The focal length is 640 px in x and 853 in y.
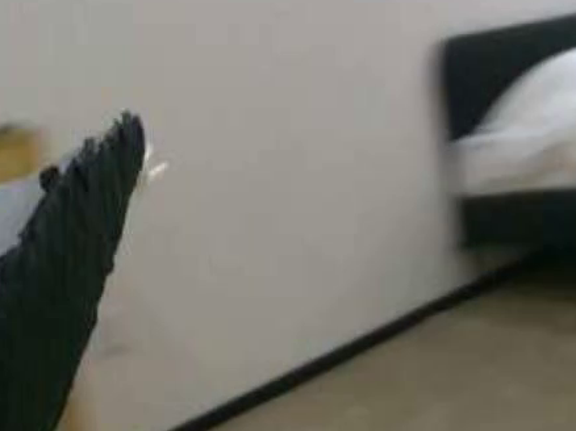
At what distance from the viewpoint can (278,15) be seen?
227.7 centimetres

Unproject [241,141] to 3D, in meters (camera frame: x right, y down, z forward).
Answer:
(-0.153, -0.195, 2.203)

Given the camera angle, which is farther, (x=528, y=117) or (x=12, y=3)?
(x=528, y=117)

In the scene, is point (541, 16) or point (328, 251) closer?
point (328, 251)

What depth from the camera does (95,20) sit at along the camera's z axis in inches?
77.86

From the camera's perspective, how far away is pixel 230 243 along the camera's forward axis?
2182 mm

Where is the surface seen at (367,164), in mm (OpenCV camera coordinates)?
(309, -150, 2446)

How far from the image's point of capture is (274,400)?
2.211m

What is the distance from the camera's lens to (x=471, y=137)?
2.590m

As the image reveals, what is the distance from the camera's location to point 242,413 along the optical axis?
216.9cm

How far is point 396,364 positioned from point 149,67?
109.4cm

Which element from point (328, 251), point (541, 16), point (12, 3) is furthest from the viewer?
point (541, 16)

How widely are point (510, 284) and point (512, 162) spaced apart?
48.8cm

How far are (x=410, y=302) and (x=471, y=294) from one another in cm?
31.8

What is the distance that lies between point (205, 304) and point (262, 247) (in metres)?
0.239

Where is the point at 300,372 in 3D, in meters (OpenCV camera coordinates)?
(0.050, 0.401, 2.273)

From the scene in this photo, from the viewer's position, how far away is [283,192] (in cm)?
227.4

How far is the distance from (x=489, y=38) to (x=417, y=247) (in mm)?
801

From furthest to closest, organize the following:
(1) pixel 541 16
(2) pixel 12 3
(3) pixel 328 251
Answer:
(1) pixel 541 16
(3) pixel 328 251
(2) pixel 12 3

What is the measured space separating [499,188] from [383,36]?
0.637m

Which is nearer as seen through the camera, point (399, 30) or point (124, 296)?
point (124, 296)

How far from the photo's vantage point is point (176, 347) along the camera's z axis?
2.088m

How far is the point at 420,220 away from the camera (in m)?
2.553
